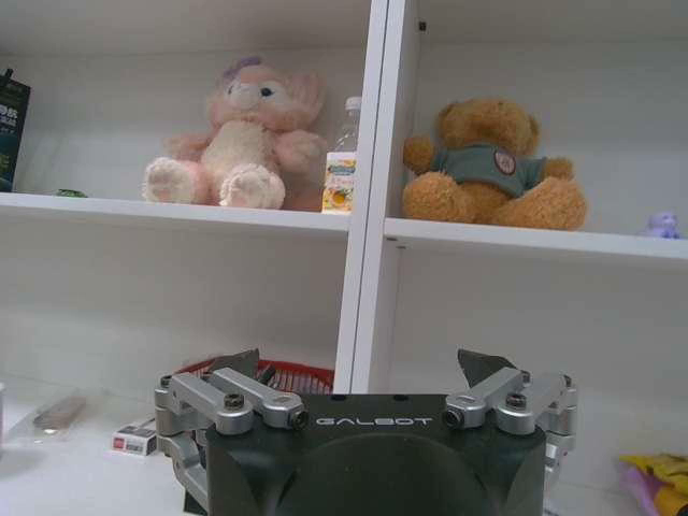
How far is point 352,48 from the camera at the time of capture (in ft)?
2.366

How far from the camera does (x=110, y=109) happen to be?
0.828 metres

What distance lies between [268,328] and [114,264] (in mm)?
338

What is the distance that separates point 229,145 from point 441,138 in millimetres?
315

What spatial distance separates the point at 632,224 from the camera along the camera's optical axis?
0.616 m

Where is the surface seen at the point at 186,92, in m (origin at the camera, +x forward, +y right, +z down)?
(0.789, -0.287, -0.317)

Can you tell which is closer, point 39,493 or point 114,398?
point 39,493

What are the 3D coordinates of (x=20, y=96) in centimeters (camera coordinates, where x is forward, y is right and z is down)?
(86.0, -65.5, -34.0)

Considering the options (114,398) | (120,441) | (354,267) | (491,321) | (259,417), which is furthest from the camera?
(114,398)

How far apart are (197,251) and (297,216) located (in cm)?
36.2

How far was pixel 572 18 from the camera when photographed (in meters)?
0.588

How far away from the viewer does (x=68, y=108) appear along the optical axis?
852 millimetres

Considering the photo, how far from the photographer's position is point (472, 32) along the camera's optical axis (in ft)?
2.126

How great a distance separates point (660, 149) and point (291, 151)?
53.9 centimetres

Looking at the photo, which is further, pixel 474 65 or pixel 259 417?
pixel 474 65

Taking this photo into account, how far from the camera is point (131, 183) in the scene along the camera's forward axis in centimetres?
81.0

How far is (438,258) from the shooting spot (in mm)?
683

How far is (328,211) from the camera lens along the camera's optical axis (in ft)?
1.664

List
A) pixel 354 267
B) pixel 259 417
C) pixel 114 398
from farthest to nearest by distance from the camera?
pixel 114 398, pixel 354 267, pixel 259 417

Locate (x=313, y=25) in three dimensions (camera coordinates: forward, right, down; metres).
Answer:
(0.668, -0.041, -0.377)

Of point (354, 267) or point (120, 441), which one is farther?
point (120, 441)

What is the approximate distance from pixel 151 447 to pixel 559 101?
2.598 feet

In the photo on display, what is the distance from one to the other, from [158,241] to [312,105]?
38.6 cm
